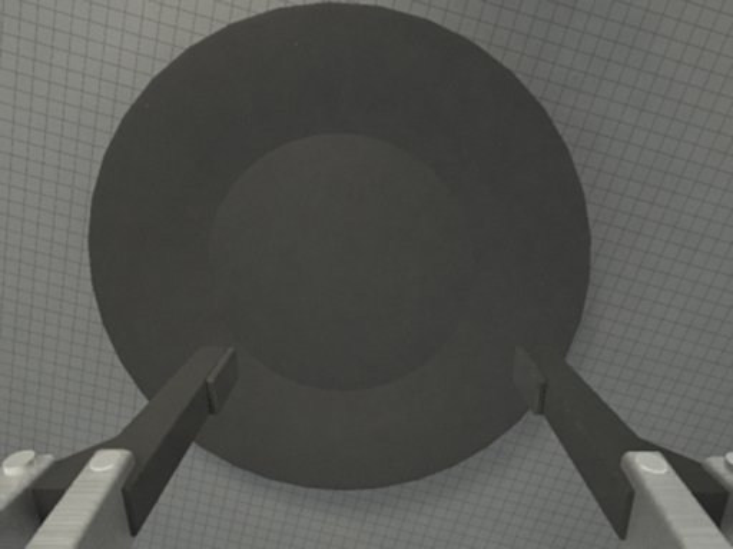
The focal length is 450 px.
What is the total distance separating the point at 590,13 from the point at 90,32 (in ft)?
0.789

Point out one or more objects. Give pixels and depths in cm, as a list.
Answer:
- plate (341, 240): 23.8 cm

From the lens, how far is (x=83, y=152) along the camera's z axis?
23.3 cm

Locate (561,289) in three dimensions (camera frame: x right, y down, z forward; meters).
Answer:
(0.099, 0.008, 0.226)

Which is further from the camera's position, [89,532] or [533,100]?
[533,100]

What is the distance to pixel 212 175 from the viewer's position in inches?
8.94

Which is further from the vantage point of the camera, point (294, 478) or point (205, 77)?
point (294, 478)

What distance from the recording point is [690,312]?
249mm

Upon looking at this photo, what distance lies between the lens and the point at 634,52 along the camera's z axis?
0.215m

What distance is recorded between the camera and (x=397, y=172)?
22.8 centimetres

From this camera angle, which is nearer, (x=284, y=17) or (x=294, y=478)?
(x=284, y=17)

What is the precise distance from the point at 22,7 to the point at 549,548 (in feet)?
1.407

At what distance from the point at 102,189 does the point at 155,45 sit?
0.248 feet

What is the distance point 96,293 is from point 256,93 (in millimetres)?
130

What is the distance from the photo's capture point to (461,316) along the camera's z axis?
0.813 feet

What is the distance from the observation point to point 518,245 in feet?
0.752

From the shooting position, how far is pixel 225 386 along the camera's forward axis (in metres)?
0.116

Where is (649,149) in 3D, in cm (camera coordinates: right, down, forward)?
(14.4, -6.4, 22.6)
